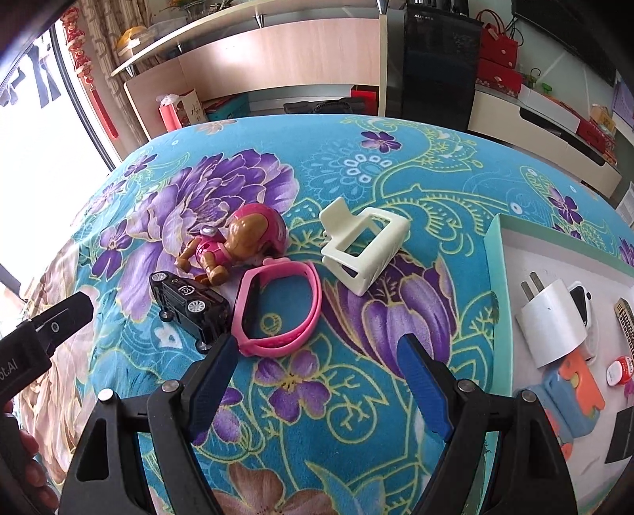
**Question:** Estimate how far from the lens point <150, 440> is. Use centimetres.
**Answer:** I'd say 10.1 cm.

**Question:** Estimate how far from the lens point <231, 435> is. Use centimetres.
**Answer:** I'd say 10.6 cm.

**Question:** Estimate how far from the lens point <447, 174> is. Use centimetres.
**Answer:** I'd say 19.6 cm.

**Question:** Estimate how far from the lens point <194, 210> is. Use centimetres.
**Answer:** I'd say 20.8 cm.

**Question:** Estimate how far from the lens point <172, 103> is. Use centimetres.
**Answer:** I'd say 84.0 cm.

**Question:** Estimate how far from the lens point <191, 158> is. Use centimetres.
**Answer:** I'd say 26.7 cm.

